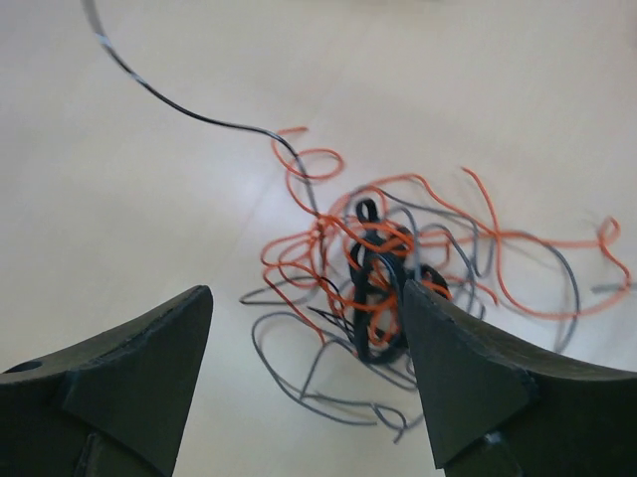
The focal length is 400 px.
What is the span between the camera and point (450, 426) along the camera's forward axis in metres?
0.097

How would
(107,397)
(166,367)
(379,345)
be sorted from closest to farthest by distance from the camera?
1. (107,397)
2. (166,367)
3. (379,345)

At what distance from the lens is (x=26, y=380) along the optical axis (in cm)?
5.9

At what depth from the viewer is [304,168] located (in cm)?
27.3

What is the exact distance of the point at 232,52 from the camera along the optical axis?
0.998ft

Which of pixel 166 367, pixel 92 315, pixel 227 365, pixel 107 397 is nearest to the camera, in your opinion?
pixel 107 397

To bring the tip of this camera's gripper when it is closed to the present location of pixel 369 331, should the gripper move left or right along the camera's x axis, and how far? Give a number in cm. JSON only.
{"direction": "right", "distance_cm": 3.5}

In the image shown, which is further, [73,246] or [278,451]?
[73,246]

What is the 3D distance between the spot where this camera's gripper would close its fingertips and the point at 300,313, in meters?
0.107

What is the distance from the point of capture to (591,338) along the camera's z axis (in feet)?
0.711

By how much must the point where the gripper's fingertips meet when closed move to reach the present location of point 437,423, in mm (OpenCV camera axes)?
(38, 32, -40)

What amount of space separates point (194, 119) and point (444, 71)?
7.27 inches

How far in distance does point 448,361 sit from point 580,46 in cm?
25.7

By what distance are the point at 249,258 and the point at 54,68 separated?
25.5 cm

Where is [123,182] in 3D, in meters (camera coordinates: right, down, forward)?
(-0.151, -0.045, 0.300)

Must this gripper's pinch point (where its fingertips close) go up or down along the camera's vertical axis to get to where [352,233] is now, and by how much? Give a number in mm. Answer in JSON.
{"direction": "up", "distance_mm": 25}

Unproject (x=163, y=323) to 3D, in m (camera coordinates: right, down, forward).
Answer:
(-0.042, 0.022, 0.104)

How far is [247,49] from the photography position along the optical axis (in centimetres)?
30.2

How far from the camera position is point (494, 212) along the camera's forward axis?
0.241 metres

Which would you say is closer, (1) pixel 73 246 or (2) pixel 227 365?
(2) pixel 227 365

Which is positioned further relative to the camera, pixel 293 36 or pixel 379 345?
pixel 293 36

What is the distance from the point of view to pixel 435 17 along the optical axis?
27.5 centimetres

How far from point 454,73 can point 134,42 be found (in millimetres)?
259

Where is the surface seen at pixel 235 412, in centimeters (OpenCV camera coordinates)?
(-5.4, 10.9, 24.8)

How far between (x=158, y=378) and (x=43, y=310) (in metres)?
0.253

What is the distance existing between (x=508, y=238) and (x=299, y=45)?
20.3 centimetres

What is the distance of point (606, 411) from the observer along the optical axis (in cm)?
4.8
